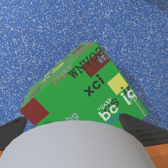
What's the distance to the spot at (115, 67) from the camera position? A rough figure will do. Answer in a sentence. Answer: Looking through the camera, the spot at (115, 67) is about 13 cm away.
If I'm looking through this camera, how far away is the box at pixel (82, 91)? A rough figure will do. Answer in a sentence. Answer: Along the camera's viewing axis, the box at pixel (82, 91) is 13 cm out.
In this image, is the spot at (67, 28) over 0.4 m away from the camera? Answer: No
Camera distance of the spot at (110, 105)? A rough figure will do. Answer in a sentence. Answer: The spot at (110, 105) is at a depth of 14 cm.
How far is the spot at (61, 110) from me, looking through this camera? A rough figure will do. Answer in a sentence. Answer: Looking through the camera, the spot at (61, 110) is about 13 cm away.
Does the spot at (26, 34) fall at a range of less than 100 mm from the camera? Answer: No
